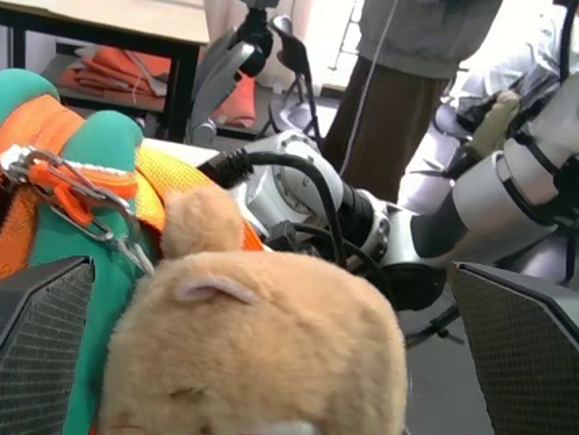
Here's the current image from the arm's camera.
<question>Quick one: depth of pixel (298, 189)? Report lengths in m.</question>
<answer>0.377m.</answer>
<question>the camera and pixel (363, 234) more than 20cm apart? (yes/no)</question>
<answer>Yes.</answer>
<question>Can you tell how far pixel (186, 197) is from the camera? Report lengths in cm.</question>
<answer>That's 14.2cm.</answer>
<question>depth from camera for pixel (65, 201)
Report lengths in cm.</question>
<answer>Looks like 12.1cm.</answer>
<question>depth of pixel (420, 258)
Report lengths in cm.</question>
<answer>Its depth is about 41.2cm.</answer>
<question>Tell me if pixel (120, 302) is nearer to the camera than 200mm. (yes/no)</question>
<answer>Yes.</answer>
